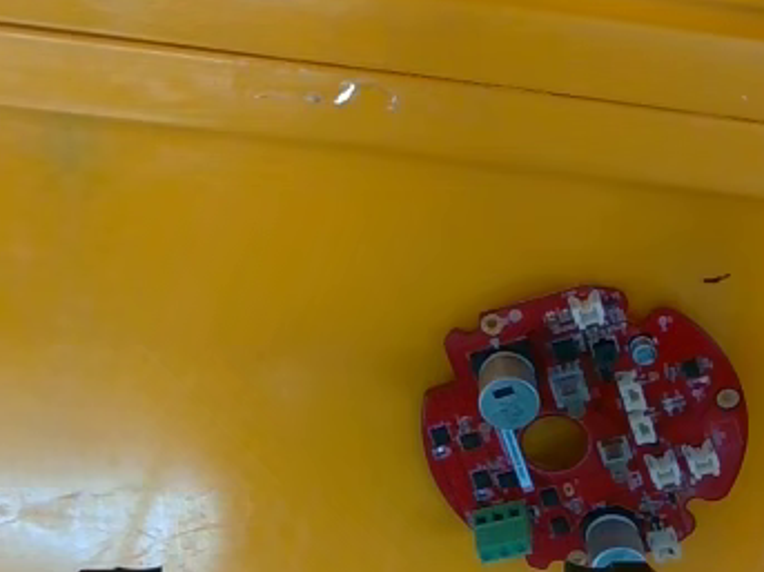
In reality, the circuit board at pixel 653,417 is 9.2 cm wide.
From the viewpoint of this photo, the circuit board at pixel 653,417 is 24.6 cm away.
